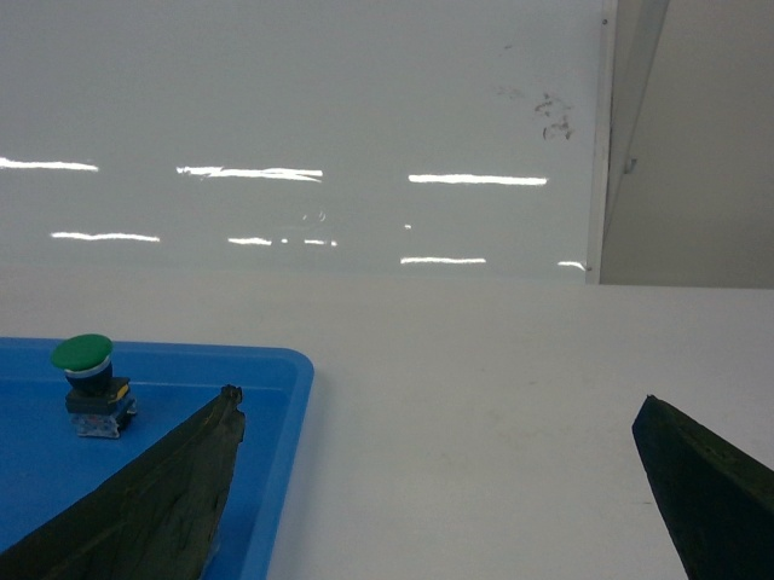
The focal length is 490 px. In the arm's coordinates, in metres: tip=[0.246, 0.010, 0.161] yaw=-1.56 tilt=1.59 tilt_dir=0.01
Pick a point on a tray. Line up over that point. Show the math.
Tray: pixel (70, 459)
Where the gripper would land: below the image
Error right in the image ≈ -0.245 m
Error up in the image ≈ 0.171 m
Image right, in the arm's axes = (cos(yaw), sin(yaw)) = (cos(-1.56), sin(-1.56)) = (0.011, -1.000)
Image up, in the arm's axes = (-sin(yaw), cos(yaw)) = (1.000, 0.011)
Move = error right * image right + error up * image up = -0.245 * (0.011, -1.000) + 0.171 * (1.000, 0.011) = (0.168, 0.247) m
Goal = tip + move = (0.246, 0.010) + (0.168, 0.247) = (0.414, 0.257) m
Length of the move = sqrt(0.168^2 + 0.247^2) = 0.299 m
Lined up to begin with (within 0.02 m)? 0.299 >= 0.02, so no
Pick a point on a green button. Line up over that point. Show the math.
Green button: pixel (85, 351)
Where the gripper would land: below the image
Error right in the image ≈ -0.231 m
Error up in the image ≈ 0.202 m
Image right, in the arm's axes = (cos(yaw), sin(yaw)) = (cos(-1.56), sin(-1.56)) = (0.011, -1.000)
Image up, in the arm's axes = (-sin(yaw), cos(yaw)) = (1.000, 0.011)
Move = error right * image right + error up * image up = -0.231 * (0.011, -1.000) + 0.202 * (1.000, 0.011) = (0.199, 0.233) m
Goal = tip + move = (0.246, 0.010) + (0.199, 0.233) = (0.445, 0.243) m
Length of the move = sqrt(0.199^2 + 0.233^2) = 0.306 m
Lined up to begin with (within 0.02 m)? 0.306 >= 0.02, so no
